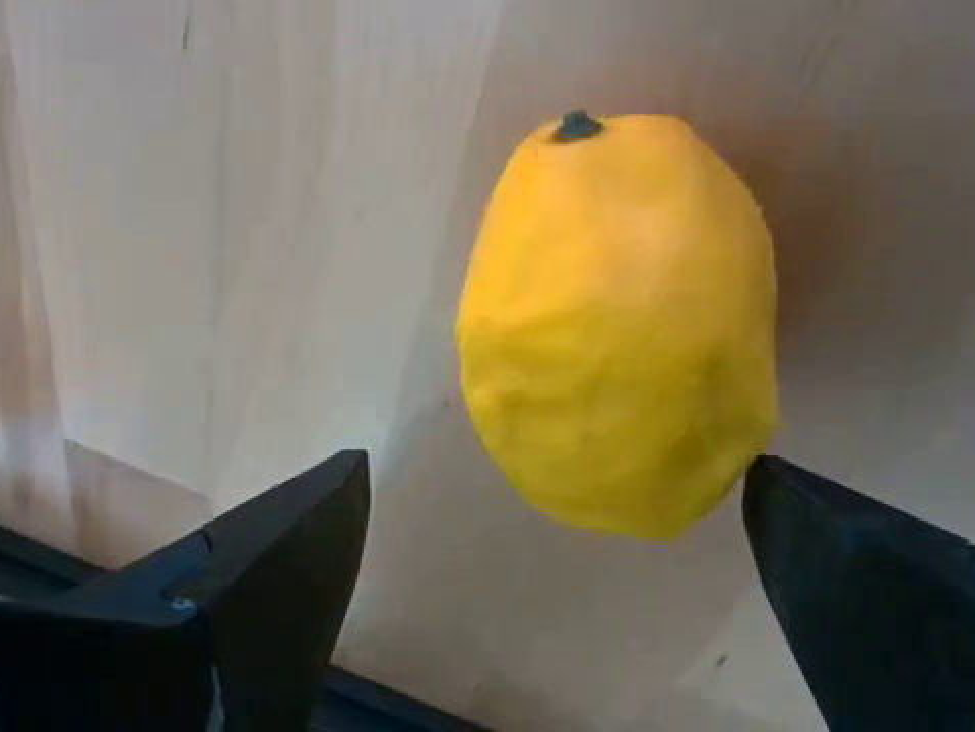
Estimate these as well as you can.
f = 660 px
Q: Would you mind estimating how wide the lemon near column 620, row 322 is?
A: 4.4 centimeters
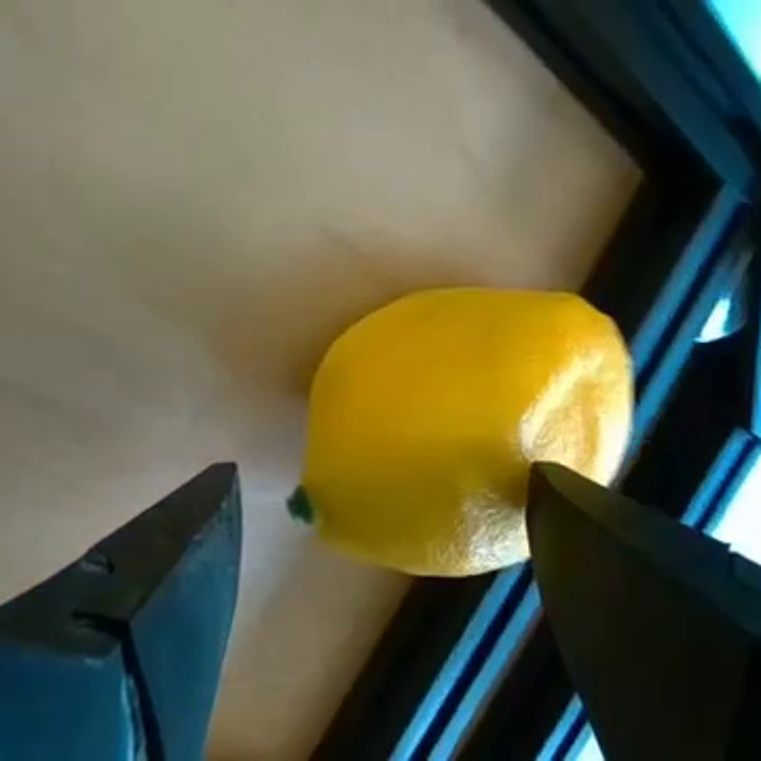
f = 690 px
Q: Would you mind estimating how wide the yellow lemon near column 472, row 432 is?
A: 5.8 centimeters
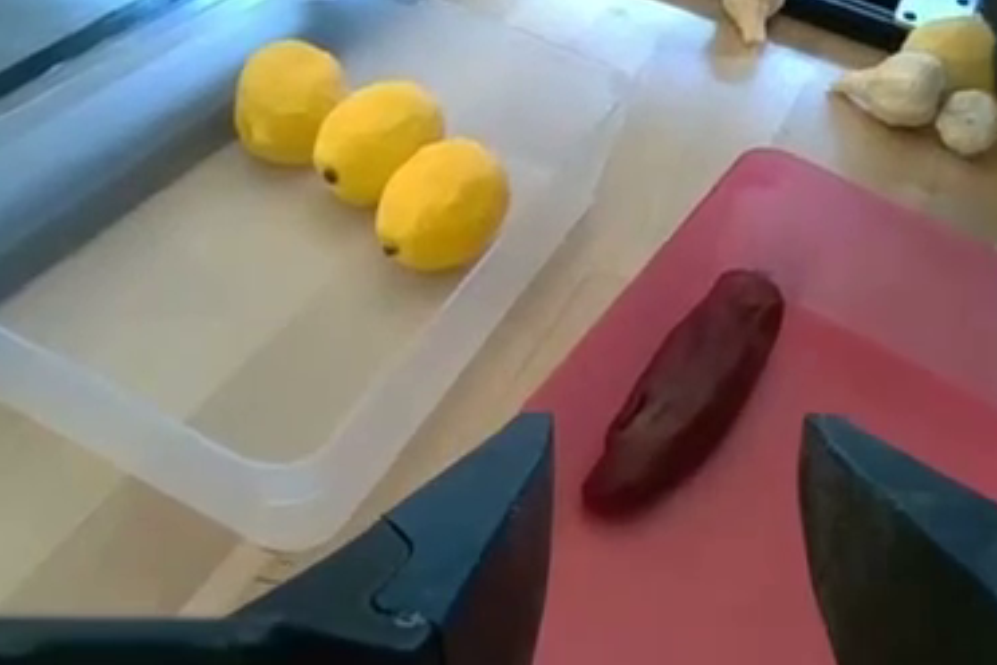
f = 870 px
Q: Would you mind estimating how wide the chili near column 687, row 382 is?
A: 4.0 centimeters
